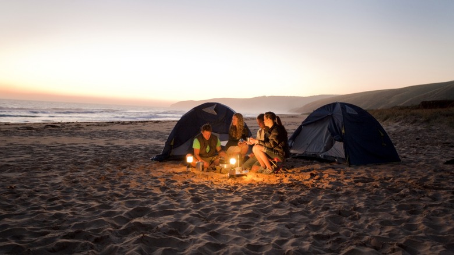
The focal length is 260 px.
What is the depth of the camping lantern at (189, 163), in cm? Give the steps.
Endpoints: (189, 155), (189, 170)
Actual size ≈ 38.7 cm
Apparent size = 170 − 155 = 15 px
Distance = focal length × actual size ÷ apparent size = 260 × 38.7 ÷ 15 = 670.8 cm
